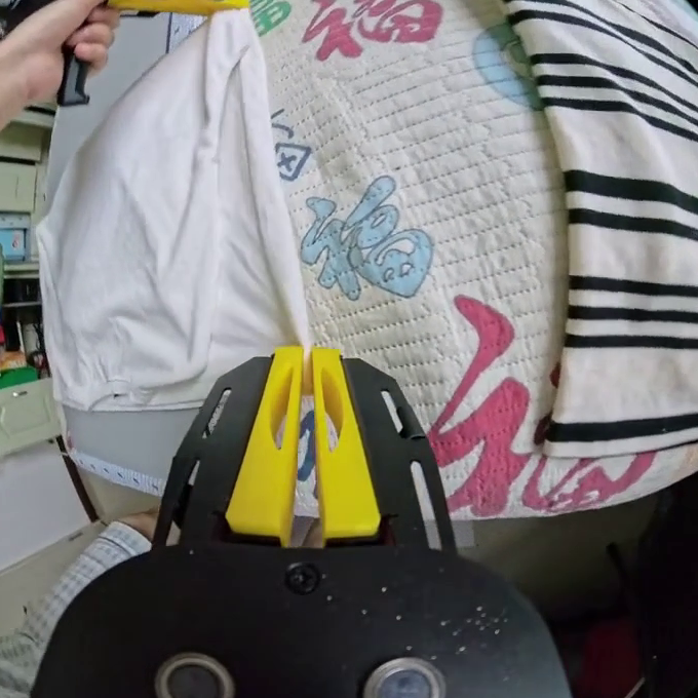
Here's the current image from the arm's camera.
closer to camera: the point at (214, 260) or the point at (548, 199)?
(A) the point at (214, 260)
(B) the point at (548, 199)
(B)
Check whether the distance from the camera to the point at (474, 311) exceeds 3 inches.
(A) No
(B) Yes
(B)
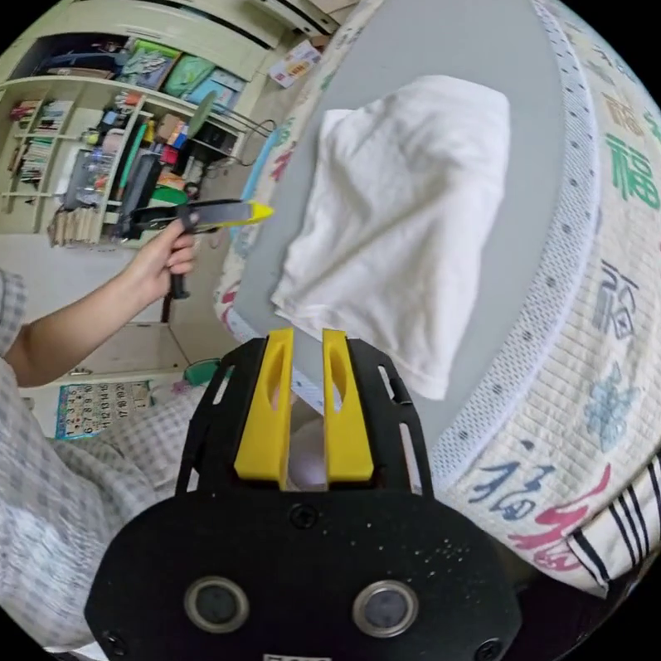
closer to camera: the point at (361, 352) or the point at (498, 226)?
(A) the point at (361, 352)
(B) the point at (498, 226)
(A)
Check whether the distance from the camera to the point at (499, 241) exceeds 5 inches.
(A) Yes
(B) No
(A)
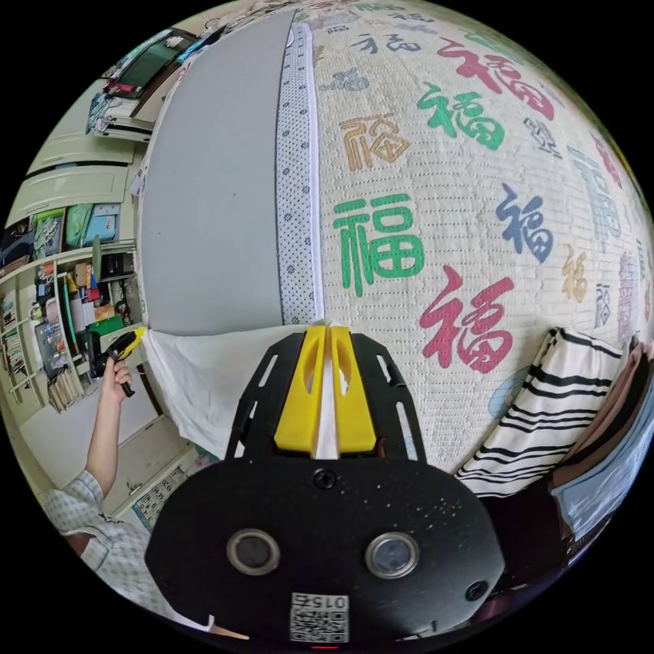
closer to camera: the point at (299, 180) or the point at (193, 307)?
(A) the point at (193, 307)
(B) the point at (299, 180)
(B)
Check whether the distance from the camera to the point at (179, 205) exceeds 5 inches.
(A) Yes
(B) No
(A)
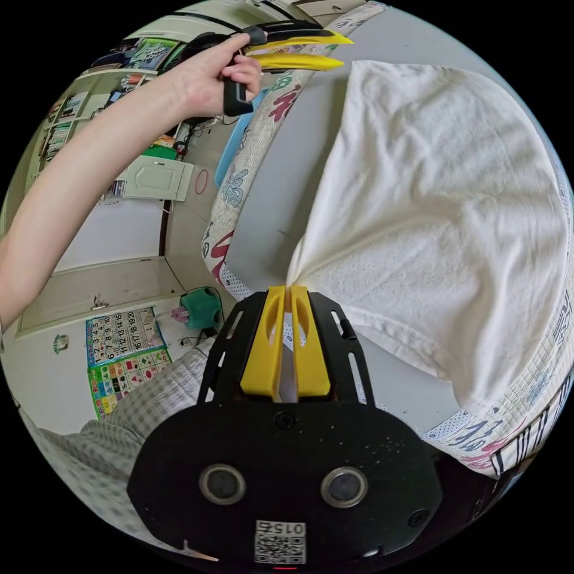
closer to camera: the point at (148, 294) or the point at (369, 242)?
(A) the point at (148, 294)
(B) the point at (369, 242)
(B)
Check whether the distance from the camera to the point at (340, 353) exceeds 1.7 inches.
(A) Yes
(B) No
(A)
